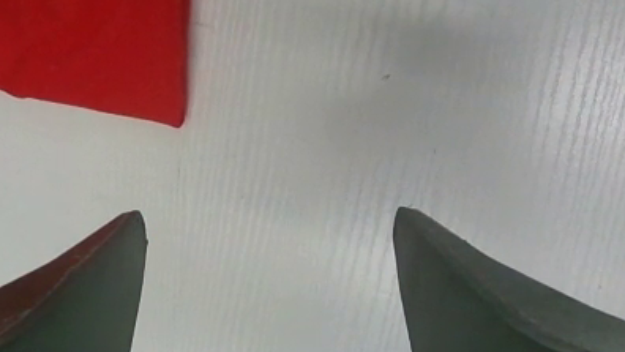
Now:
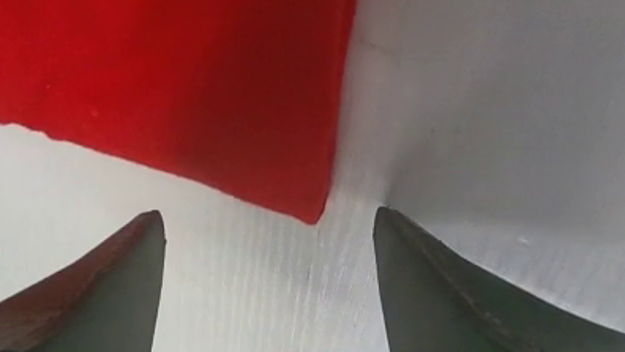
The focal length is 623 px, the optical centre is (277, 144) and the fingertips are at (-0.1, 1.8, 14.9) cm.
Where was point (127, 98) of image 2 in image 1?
[70, 60]
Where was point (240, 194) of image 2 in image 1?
[134, 115]
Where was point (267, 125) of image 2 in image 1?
[148, 64]
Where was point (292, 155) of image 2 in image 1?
[163, 81]
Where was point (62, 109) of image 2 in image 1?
[30, 73]
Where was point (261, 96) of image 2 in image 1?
[144, 47]
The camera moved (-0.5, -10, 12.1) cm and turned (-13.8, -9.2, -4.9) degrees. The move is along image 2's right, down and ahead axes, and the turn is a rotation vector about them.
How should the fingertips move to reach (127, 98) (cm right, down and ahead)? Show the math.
In image 1: (70, 60)
Lens distortion: small
With the camera's turn undone = (70, 60) rotated by (13.8, 9.2, 4.9) degrees = (181, -109)
Disparity in y = -109 - 98 = -207 px
Pixels from centre = -109 - 144 = -253 px
Depth = (focal length × move down - pixels from centre × move ahead) / disparity = (623 × (-10) - (-253) × 12.1) / (-207) = (-6230 - (-3061.3)) / (-207) = -3168.7 / (-207) = 15.3 cm
Right of the camera = (x - centre x) × depth / focal length = (127 - 277) × 15.3 / 623 = -3.7 cm
Down from the camera = (y - centre y) × depth / focal length = (98 - 144) × 15.3 / 623 = -1.1 cm
Offset = (right, down, depth) - fingertips = (-3.7, -1.1, 15.3) - (-0.1, 1.8, 14.9) = (-3.6, -2.9, 0.4) cm
Would the fingertips close on that exact spot? no
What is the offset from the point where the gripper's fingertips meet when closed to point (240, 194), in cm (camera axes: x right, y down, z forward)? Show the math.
In image 1: (134, 115)
Lens distortion: small
With the camera's turn undone = (134, 115) rotated by (13.8, 9.2, 4.9) degrees = (242, -46)
Disparity in y = -46 - 194 = -240 px
Pixels from centre = -46 - 144 = -190 px
Depth = (focal length × move down - pixels from centre × move ahead) / disparity = (623 × (-10) - (-190) × 12.1) / (-240) = (-6230 - (-2299)) / (-240) = -3931 / (-240) = 16.4 cm
Right of the camera = (x - centre x) × depth / focal length = (240 - 277) × 16.4 / 623 = -1.0 cm
Down from the camera = (y - centre y) × depth / focal length = (194 - 144) × 16.4 / 623 = 1.3 cm
Offset = (right, down, depth) - fingertips = (-1.0, 1.3, 16.4) - (-0.1, 1.8, 14.9) = (-0.9, -0.5, 1.5) cm
Would the fingertips close on that exact spot? maybe
